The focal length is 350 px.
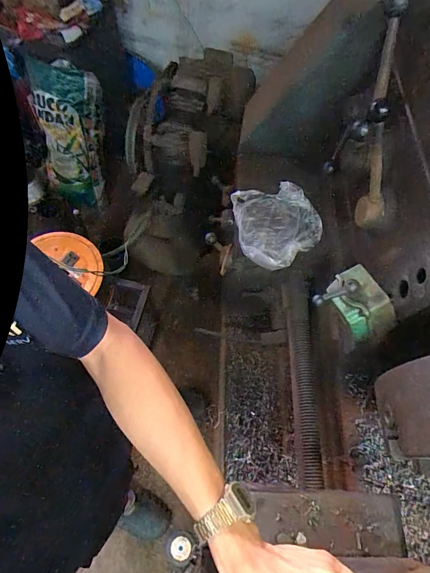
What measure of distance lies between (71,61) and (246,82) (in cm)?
68.0

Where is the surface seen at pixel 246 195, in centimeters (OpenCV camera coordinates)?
(7.7, -22.7, 87.6)

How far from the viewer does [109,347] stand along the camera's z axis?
375 mm

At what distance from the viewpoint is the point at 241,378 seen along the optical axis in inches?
43.23

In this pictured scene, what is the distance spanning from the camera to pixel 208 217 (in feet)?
3.461

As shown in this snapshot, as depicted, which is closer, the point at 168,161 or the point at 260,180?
the point at 260,180

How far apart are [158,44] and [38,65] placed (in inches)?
23.90

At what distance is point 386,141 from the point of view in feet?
1.939

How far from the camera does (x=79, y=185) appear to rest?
161.4cm

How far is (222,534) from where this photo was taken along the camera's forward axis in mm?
313

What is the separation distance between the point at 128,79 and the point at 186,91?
0.275 meters

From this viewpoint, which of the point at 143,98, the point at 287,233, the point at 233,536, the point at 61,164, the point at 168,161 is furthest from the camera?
the point at 61,164

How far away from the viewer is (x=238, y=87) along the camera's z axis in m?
1.243

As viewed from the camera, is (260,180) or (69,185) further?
(69,185)

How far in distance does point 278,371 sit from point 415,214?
65.5 centimetres

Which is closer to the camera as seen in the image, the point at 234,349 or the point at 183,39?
the point at 234,349

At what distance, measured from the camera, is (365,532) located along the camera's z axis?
1.753ft

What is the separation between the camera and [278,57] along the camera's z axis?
1.508 metres

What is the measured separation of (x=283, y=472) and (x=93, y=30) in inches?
63.05

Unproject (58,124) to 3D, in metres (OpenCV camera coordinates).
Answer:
(-0.633, -0.657, 1.426)

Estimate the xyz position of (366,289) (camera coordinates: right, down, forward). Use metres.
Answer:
(0.234, 0.005, 0.545)

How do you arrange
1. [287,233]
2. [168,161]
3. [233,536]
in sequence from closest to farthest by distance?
1. [233,536]
2. [287,233]
3. [168,161]

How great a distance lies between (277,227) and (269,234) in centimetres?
2.9
